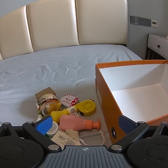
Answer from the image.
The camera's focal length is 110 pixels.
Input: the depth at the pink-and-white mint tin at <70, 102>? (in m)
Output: 0.338 meters
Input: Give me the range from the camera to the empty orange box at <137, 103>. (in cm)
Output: 31.8 centimeters
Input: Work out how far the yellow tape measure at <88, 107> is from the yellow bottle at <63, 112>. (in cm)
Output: 7.1 centimeters
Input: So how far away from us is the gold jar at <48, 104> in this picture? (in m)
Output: 0.287 meters
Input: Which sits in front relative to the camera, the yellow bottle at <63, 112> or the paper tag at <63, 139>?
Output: the paper tag
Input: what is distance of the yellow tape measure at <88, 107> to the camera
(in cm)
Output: 30.6 centimeters
